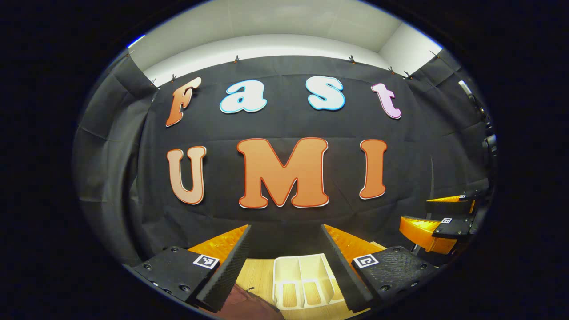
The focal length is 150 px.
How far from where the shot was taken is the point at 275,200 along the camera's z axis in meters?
0.550

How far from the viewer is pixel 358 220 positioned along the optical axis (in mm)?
579

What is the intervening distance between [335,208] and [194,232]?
72.0cm

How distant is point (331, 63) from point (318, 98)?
323 mm

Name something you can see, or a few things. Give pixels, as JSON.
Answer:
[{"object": "dark red schoolbag", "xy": [247, 305]}, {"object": "metal stand", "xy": [490, 142]}, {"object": "white slotted bookshelf", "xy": [304, 281]}]

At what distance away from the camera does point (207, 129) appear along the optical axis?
1.842ft

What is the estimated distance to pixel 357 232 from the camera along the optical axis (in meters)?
0.586

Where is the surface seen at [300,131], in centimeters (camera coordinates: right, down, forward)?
(7.0, -15.1, 56.7)

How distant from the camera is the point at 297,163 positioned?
552mm

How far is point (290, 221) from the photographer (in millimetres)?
557

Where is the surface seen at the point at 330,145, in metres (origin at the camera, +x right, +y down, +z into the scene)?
(0.195, -0.085, 0.559)

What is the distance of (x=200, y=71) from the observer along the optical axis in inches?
23.23

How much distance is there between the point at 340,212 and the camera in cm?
56.8

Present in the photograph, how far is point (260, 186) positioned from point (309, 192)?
197 millimetres

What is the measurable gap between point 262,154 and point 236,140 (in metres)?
0.125
